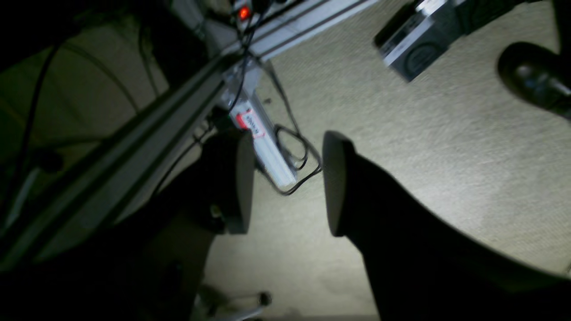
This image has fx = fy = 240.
Which has the larger depth value, pixel column 290, row 253 or pixel column 170, row 129? pixel column 290, row 253
Taking 0.27 metres as the threshold, is pixel column 210, row 19 beyond it from the camera? (yes/no) yes
For this image, determine the depth of pixel column 288, row 238. 1.009 metres
What is the depth value of pixel column 307, row 242? 1.013 metres
Where along the depth axis is pixel column 42, row 140, counting from the camera? 0.868 metres
